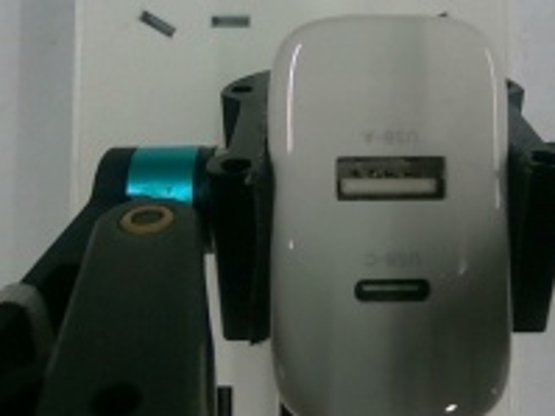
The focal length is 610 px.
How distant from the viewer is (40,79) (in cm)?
14.8

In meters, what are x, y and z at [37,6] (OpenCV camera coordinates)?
(-0.058, -0.049, 0.148)

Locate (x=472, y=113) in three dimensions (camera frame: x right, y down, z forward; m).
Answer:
(0.029, -0.014, 0.088)

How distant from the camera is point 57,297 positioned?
0.262 ft

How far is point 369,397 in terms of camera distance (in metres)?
0.088

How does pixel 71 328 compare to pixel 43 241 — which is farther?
pixel 43 241

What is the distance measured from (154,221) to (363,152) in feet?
0.103

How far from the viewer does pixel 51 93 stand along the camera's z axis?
0.148 meters

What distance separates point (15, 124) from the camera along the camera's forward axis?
14.9 cm

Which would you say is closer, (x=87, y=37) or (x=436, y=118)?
(x=436, y=118)

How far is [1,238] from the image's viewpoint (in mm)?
150

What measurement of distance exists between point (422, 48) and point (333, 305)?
40 millimetres

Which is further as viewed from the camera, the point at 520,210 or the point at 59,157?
the point at 59,157

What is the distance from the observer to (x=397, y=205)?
8.7 centimetres

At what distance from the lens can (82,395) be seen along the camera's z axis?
5.4cm

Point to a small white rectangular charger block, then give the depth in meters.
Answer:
[386, 221], 0.087 meters

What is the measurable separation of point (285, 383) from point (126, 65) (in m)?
0.067

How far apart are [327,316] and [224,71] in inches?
2.09
